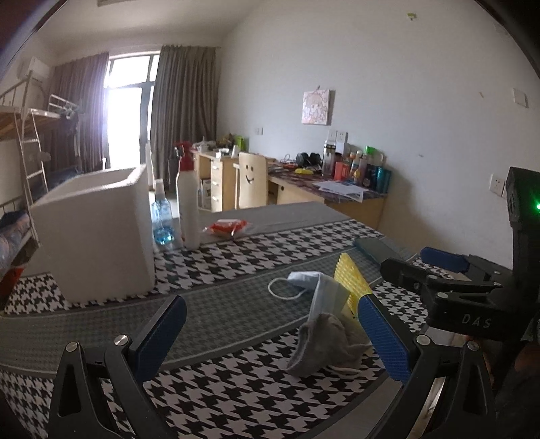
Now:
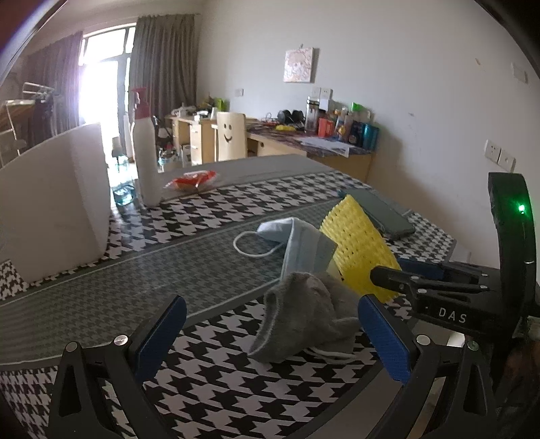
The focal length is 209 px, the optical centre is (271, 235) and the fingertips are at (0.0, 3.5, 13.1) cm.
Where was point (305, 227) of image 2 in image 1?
[328, 280]
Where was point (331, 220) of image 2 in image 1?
[345, 269]
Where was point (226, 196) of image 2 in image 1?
[257, 244]
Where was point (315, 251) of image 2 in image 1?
[334, 298]
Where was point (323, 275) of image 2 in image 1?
[340, 315]
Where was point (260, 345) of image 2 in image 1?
[294, 363]
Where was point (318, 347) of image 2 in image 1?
[334, 365]
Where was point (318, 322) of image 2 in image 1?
[336, 347]
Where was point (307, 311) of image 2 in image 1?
[328, 339]
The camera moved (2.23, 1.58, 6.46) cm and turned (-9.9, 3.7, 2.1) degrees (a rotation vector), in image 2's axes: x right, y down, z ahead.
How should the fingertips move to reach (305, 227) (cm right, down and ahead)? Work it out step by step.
Match in image 1: (328, 280)
Lens distortion: too large to triangulate
Depth by eye ≈ 17.4 cm
Right of the camera = (x - centre x) × depth / focal length = (305 - 271) × 17.4 / 209 = 2.8 cm
Down from the camera = (y - centre y) × depth / focal length = (227 - 235) × 17.4 / 209 = -0.7 cm
From the fingertips = (right, down, depth) - fingertips = (2.8, -0.7, 17.4) - (0.0, 3.5, 13.1) = (2.8, -4.2, 4.3) cm
Would closing now pinch that exact spot? no
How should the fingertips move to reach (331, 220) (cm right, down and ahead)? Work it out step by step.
Match in image 1: (345, 269)
Lens distortion: too large to triangulate
Depth by eye ≈ 22.0 cm
Right of the camera ≈ 6.5 cm
Down from the camera ≈ -1.6 cm
From the fingertips = (right, down, depth) - fingertips = (6.5, -1.6, 22.0) - (0.0, 3.5, 13.1) = (6.5, -5.1, 8.9) cm
Would closing now pinch that exact spot? no
